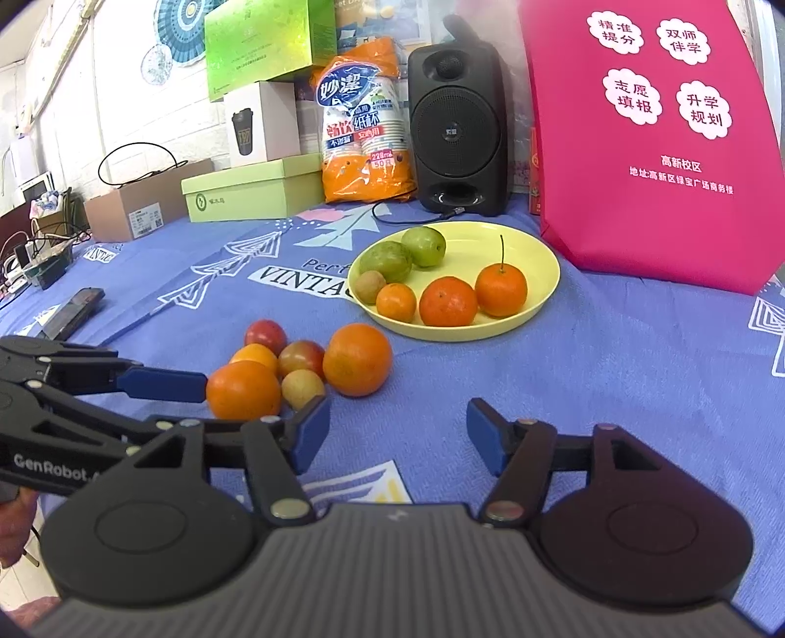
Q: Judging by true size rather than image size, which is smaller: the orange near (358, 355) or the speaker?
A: the orange
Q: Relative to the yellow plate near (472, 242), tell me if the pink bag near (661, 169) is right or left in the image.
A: right
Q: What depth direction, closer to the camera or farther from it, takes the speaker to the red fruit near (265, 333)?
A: closer
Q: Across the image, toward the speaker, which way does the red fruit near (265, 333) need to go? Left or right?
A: right
